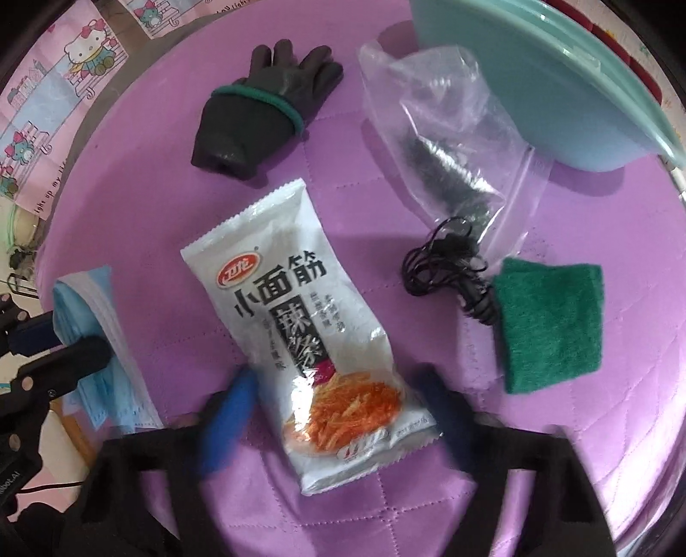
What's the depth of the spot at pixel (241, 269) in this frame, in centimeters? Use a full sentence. Along the camera's viewing axis, the spot at pixel (241, 269) is 10.9cm out.
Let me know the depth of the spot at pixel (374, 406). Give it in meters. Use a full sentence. The distance from the camera to the spot at pixel (374, 406) is 0.100m.
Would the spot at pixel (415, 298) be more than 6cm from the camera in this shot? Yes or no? Yes
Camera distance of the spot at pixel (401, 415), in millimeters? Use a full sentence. Seen from the camera, the spot at pixel (401, 415) lies at a depth of 99mm.
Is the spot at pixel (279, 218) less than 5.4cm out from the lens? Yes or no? No
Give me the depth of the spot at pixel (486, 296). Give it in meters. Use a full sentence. The distance from the camera to the spot at pixel (486, 296) is 0.106m.
